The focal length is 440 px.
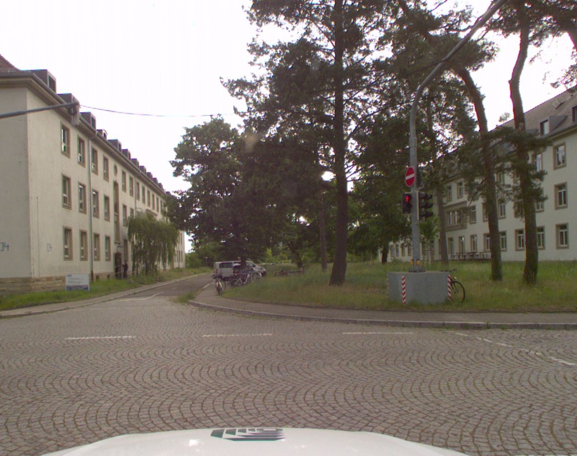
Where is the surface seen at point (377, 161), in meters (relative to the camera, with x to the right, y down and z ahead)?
(3.64, -2.72, 19.57)

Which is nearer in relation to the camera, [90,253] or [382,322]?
[382,322]

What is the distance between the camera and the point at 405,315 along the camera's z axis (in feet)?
39.5

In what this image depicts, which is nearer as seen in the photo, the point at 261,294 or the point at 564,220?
the point at 261,294

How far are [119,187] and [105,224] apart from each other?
6.25 metres

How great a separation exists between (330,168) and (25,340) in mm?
12346

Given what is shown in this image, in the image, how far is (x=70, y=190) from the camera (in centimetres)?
2925

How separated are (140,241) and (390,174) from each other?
107 feet

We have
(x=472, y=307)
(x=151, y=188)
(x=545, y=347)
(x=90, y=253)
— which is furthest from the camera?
(x=151, y=188)

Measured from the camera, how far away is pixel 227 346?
7.70 metres

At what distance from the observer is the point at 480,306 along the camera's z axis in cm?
1252

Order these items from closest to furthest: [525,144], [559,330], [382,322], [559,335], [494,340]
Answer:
[494,340] → [559,335] → [559,330] → [382,322] → [525,144]

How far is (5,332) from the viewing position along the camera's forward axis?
9892mm

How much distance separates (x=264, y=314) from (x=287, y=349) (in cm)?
615

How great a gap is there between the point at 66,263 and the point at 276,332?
23.3m

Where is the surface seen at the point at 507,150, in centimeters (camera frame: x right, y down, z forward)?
(702, -245, 1553)

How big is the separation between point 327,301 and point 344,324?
3683 mm

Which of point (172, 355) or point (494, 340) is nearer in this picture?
point (172, 355)

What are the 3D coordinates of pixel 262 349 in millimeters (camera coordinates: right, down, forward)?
(-469, 2045, 7353)

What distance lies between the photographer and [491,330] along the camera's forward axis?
32.7 feet

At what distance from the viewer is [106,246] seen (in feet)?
119

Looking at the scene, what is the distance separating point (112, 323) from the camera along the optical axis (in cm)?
1125

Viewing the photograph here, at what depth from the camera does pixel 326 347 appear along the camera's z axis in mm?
7579
